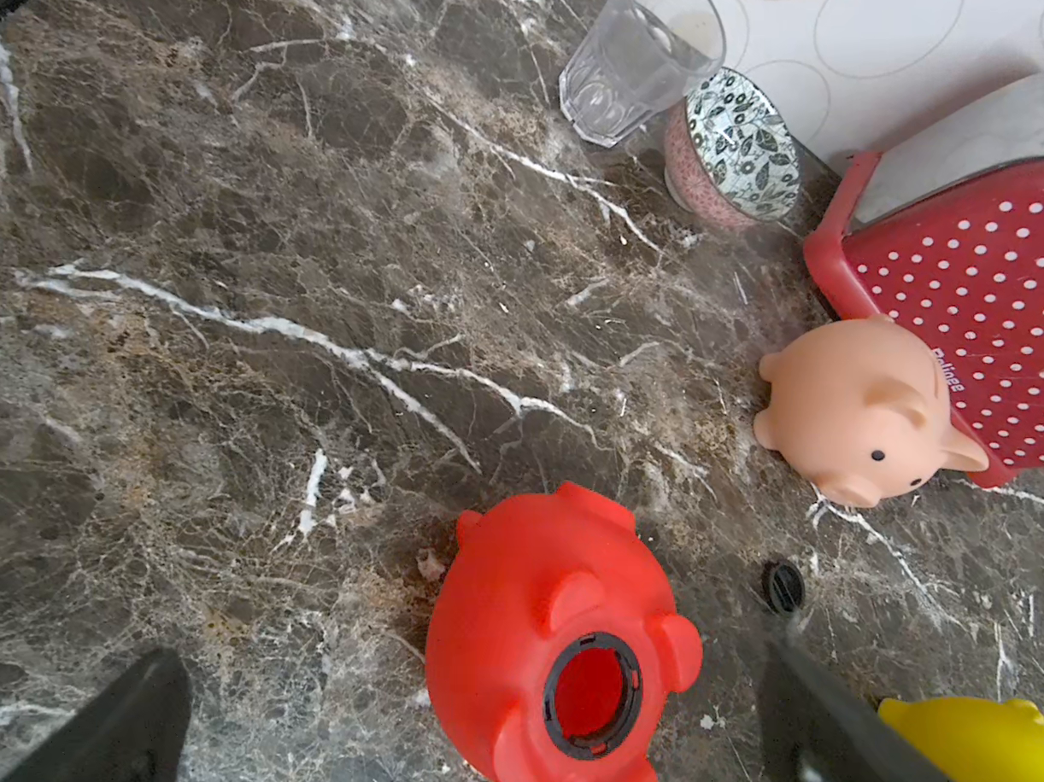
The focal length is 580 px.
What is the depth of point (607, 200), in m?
0.427
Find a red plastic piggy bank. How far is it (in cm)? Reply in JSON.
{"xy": [560, 638], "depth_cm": 21.5}
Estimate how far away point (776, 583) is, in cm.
39.9
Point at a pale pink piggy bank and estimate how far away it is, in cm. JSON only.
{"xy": [857, 417], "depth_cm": 35.9}
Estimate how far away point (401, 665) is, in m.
0.283
